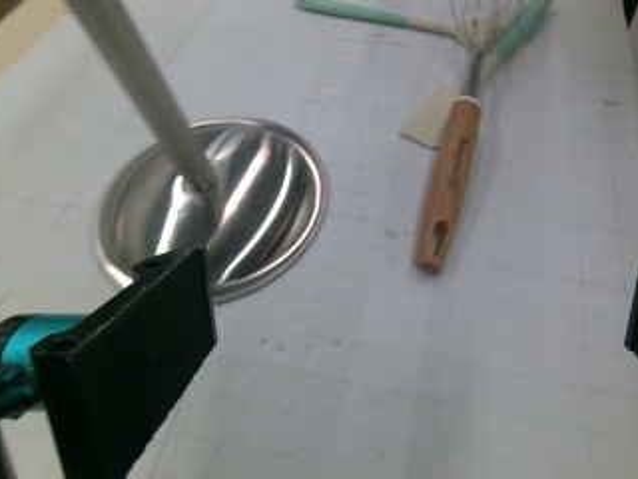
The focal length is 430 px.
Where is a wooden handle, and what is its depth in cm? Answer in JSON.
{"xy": [457, 144], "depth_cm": 26.6}
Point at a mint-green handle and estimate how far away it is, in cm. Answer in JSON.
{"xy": [525, 28], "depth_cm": 35.3}
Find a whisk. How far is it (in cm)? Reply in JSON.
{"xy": [483, 20], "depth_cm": 36.2}
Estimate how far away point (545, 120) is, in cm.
31.0
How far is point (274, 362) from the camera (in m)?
0.224
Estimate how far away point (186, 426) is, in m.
0.209
